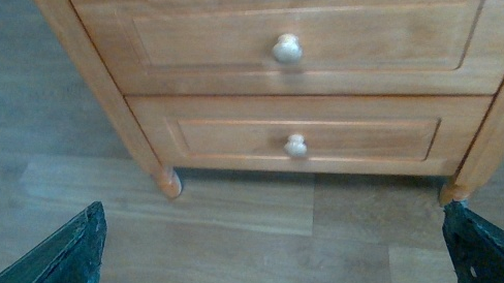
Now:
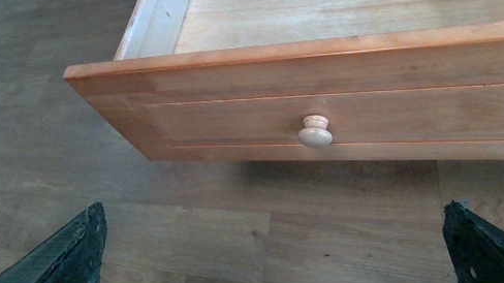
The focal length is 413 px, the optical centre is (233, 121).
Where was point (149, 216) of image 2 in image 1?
out of view
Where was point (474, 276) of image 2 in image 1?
on the gripper
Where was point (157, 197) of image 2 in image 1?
hidden
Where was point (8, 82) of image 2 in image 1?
out of view
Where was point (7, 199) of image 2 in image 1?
out of view
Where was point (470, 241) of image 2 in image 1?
on the gripper
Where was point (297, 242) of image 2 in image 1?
out of view
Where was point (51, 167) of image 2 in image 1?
out of view
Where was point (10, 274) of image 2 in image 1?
on the gripper
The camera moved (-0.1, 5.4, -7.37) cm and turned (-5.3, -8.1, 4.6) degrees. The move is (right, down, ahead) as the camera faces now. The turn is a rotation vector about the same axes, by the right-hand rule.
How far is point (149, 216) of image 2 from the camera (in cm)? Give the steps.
In image 1: out of view, so can't triangulate
Depth by eye ~ 71.0 cm
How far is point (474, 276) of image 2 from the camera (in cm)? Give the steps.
In image 1: it moves with the camera, so can't triangulate
Depth by eye ~ 8.7 cm
